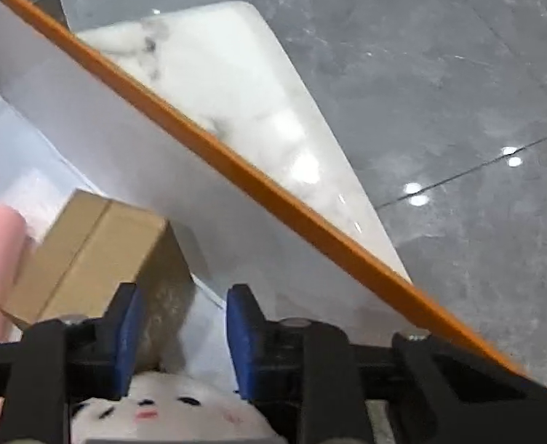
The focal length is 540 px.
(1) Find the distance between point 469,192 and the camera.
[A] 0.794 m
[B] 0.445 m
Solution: A
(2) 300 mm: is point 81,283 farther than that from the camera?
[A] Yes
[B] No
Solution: B
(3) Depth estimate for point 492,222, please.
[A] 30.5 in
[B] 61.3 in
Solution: A
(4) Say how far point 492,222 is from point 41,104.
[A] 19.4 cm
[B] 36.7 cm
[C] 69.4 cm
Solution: C
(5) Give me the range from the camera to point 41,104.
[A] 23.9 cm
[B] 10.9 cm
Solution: A
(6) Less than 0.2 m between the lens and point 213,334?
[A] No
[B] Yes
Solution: A
